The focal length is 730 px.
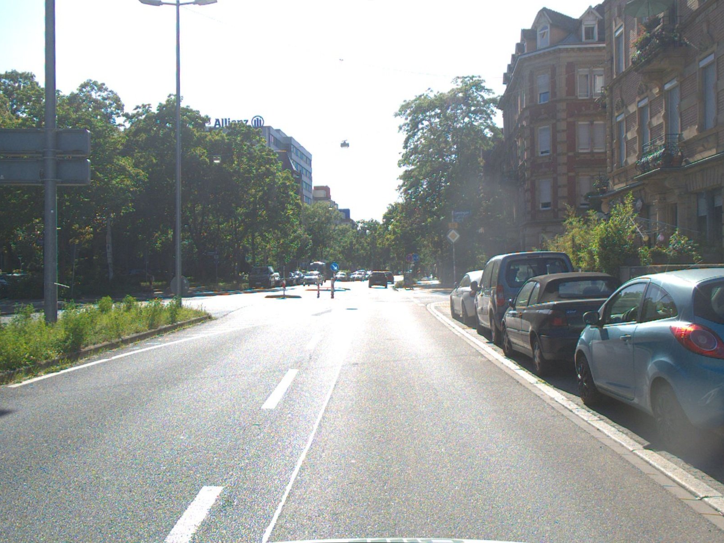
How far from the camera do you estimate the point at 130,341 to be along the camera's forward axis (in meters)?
14.5

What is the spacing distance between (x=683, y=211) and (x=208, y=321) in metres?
15.8

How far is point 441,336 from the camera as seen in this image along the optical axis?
17.1 m

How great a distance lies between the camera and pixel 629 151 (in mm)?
29941

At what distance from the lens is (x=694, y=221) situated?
78.6ft

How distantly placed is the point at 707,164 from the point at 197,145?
44104 mm

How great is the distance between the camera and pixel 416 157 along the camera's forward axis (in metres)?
71.8

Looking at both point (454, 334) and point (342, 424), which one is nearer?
point (342, 424)

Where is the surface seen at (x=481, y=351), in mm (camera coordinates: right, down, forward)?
(2295, 1469, 14031)

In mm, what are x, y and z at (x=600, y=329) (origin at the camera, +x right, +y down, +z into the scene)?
(2659, 618, 8130)

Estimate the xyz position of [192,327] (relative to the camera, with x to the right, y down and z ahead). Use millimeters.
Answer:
(-4333, 1361, 18693)

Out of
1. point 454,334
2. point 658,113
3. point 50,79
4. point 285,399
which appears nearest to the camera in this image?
point 285,399

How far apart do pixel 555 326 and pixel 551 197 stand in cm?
4165

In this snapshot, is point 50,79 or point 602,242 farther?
point 602,242

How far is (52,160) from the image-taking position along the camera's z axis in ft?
47.5

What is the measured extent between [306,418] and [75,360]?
5.67m

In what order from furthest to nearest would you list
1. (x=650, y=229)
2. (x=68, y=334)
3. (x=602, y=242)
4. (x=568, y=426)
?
1. (x=650, y=229)
2. (x=602, y=242)
3. (x=68, y=334)
4. (x=568, y=426)

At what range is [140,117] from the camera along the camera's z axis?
60718mm

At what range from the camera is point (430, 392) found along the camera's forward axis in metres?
9.32

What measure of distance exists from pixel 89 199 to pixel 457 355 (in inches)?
1335

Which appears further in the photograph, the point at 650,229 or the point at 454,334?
the point at 650,229

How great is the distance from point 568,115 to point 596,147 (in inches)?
111

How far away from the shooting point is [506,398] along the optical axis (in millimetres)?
8857
